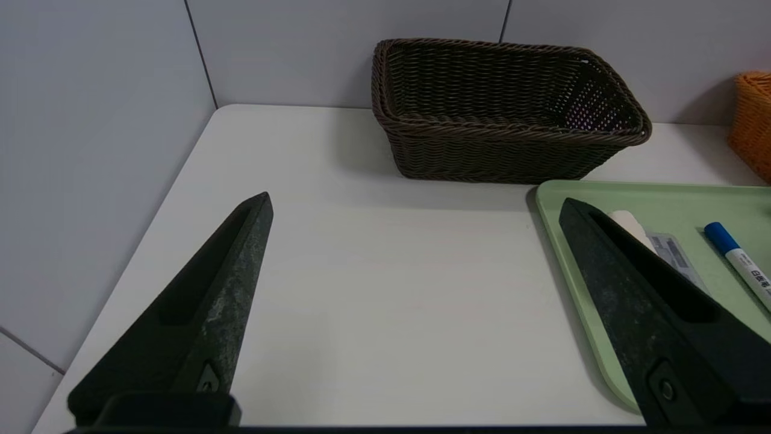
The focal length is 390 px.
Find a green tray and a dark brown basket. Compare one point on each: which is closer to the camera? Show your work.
Green tray: at (673, 208), depth ≈ 45.8 cm
Dark brown basket: at (496, 112), depth ≈ 56.2 cm
Compare the depths: 45.8 < 56.2
Closer: green tray
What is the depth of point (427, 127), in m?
0.379
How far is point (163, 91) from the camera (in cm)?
43.6
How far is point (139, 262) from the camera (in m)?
0.374
